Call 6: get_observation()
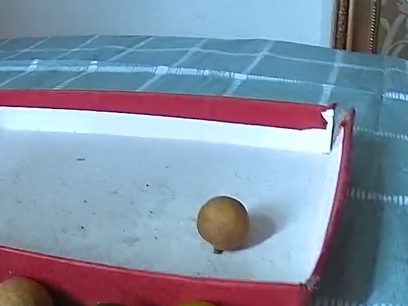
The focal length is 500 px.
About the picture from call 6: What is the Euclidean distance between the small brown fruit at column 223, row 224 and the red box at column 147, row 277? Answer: 0.065 m
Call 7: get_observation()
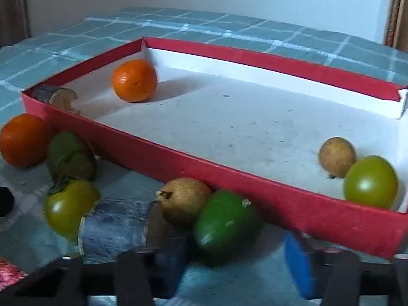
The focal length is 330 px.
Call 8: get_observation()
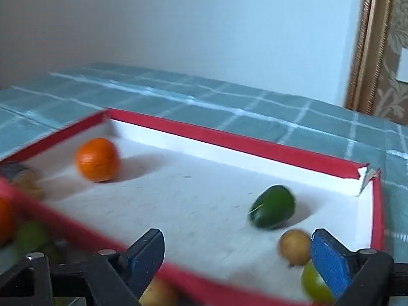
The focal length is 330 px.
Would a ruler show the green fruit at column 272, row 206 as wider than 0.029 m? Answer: yes
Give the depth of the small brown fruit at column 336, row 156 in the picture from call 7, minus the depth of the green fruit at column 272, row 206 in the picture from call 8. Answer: -0.047 m
